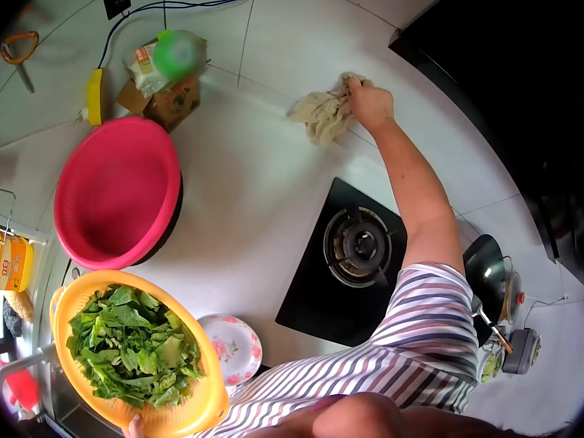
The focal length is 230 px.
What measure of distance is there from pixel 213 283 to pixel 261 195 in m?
0.231

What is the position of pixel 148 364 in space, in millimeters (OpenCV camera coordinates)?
(-211, 213, 227)

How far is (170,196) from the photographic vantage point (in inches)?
13.41

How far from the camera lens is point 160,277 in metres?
0.436

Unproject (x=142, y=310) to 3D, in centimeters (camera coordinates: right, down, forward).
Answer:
(-20.3, 12.4, 23.5)

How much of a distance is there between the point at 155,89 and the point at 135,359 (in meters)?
0.517

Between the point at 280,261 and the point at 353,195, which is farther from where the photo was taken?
the point at 353,195

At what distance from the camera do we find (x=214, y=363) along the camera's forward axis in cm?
23.4

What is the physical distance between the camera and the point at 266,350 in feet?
1.474

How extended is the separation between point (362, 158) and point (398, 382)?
0.587 metres

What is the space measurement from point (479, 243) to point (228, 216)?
807 millimetres

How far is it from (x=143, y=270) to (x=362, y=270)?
0.542 m

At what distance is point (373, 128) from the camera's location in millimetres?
362

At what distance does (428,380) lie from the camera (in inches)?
4.90

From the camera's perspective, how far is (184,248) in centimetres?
45.8

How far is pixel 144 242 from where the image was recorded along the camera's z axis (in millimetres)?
310

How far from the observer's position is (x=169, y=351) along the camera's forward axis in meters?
0.249

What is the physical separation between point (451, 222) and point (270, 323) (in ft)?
1.368

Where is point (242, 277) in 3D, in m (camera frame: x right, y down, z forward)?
(-0.108, 0.128, 0.470)
